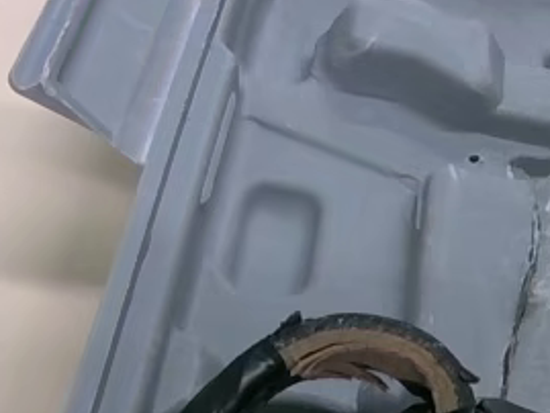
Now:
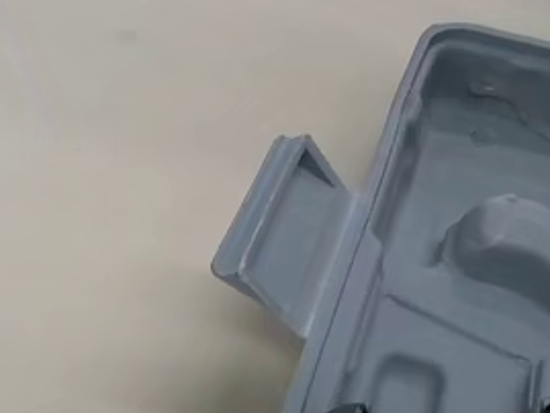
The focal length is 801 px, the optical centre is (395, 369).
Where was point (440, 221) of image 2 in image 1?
[307, 32]
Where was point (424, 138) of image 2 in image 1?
out of view
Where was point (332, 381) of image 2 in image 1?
[180, 213]
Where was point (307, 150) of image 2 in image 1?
out of view
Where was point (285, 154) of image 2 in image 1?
out of view
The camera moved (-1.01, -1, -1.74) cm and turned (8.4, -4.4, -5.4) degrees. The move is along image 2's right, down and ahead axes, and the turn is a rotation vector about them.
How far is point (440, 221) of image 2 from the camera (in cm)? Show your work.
Same point in image 1: (307, 32)
Lens distortion: small
Without the rotation = (307, 32) rotated by (-8.4, 4.4, 5.4) degrees = (397, 160)
Parallax in y = 160 − 221 = -61 px
Pixels from centre = 160 − 369 = -209 px
Depth = (focal length × move down − pixels from centre × move ahead) / parallax = (801 × (-1) − (-209) × (-1.74)) / (-61) = (-801 − 363.66) / (-61) = -1164.66 / (-61) = 19.1 cm
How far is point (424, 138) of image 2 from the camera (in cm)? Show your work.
Same point in image 1: out of view, so can't triangulate
Depth by eye ≈ 20.0 cm
